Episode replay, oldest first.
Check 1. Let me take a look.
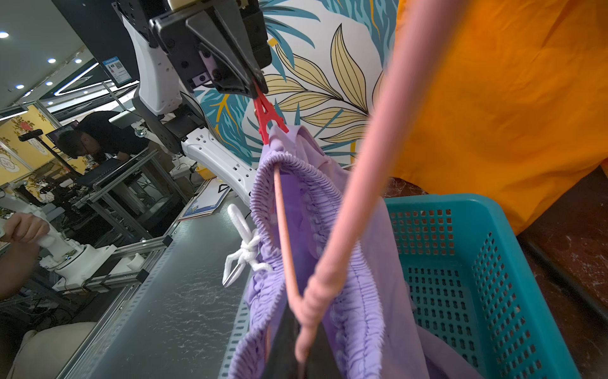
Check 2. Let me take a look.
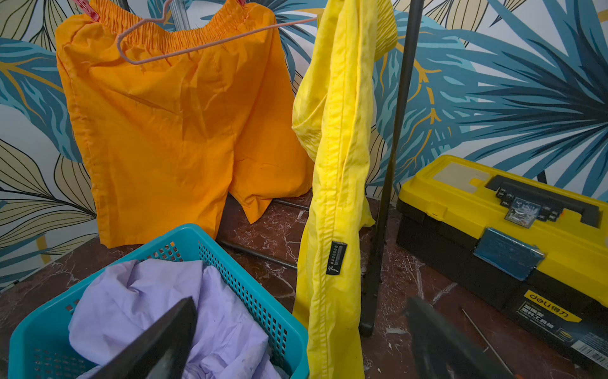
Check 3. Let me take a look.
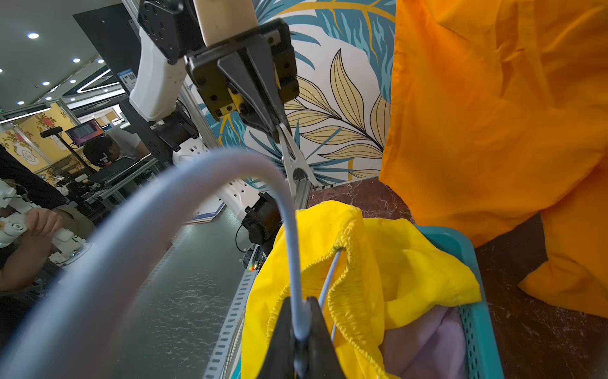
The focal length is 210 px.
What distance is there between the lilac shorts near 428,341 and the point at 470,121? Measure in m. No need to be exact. 0.29 m
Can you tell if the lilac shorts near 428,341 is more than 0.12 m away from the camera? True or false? true
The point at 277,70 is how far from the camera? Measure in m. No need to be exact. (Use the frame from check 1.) 0.61 m
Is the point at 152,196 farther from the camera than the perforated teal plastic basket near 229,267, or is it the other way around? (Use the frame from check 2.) the point at 152,196
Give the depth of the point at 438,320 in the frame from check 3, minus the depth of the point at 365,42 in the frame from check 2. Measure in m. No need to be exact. 0.11 m
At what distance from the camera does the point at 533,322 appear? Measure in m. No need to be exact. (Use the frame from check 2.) 0.34 m
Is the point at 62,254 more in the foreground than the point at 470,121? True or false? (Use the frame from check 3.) false
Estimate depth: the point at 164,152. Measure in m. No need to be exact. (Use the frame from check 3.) 0.43 m
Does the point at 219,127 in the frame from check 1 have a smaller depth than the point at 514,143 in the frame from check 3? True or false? false
